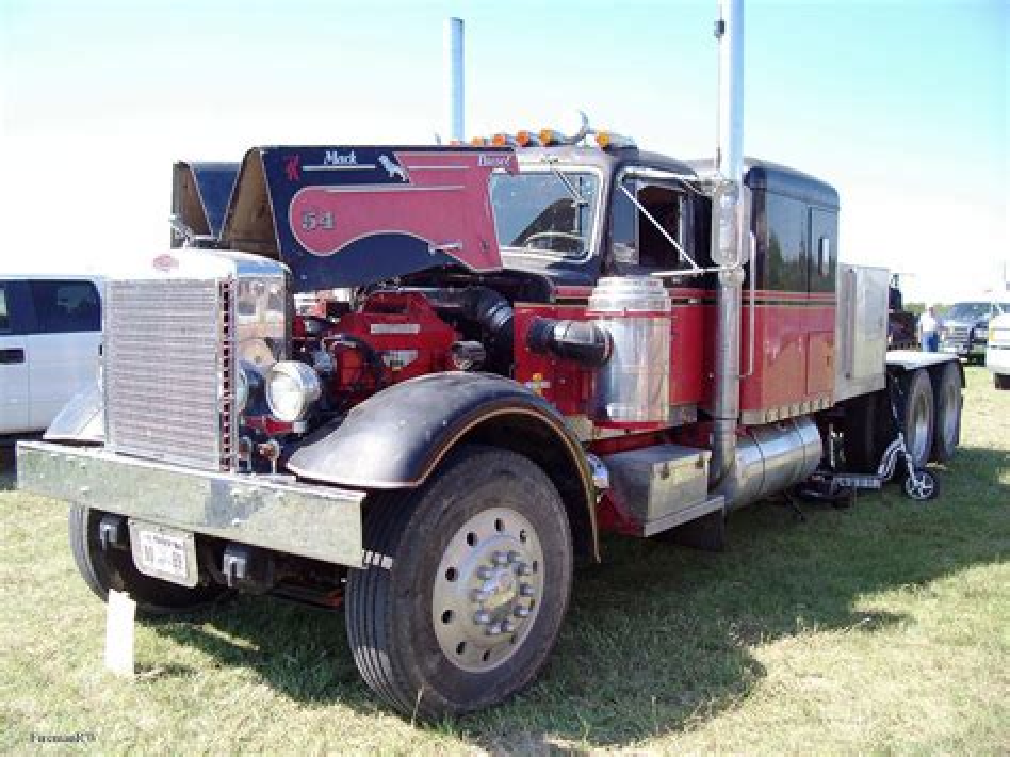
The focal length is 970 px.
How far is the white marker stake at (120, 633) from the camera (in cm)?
411.3
